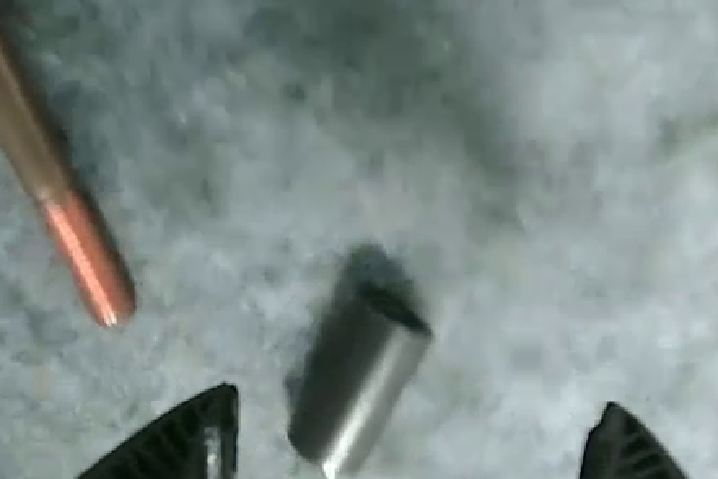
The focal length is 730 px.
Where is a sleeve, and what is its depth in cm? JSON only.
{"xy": [359, 377], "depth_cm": 14.3}
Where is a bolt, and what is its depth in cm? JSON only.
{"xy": [13, 124], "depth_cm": 13.2}
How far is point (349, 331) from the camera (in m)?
0.145
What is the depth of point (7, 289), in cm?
14.7
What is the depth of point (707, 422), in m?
0.156
